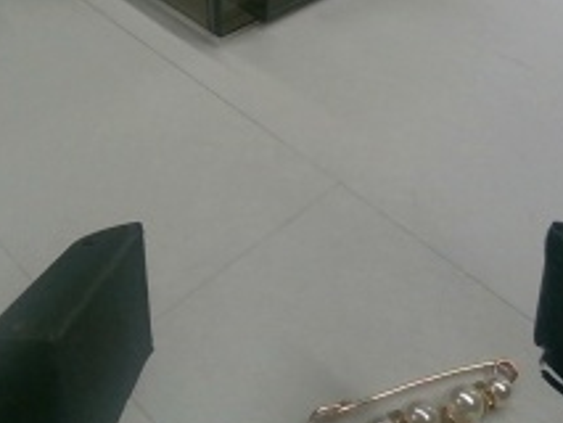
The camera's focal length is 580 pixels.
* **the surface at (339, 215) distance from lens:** 18 centimeters
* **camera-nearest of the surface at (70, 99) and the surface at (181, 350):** the surface at (181, 350)
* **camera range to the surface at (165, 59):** 23 centimeters
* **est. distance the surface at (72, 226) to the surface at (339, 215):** 8 centimeters
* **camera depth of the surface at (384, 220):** 18 centimeters
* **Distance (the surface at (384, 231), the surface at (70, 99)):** 12 centimeters
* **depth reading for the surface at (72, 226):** 17 centimeters
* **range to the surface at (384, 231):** 18 centimeters
